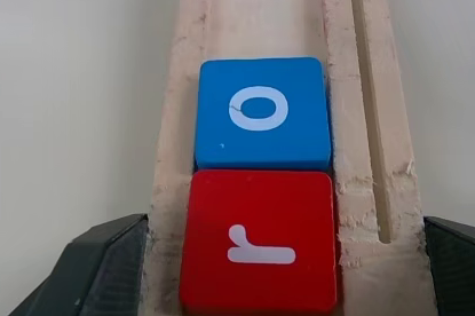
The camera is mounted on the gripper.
Before I pick it up, is the blue block wider than 1.4 cm?
=> Yes.
What's the depth of the blue block in this frame in centimetres?
=> Approximately 10.5 cm.
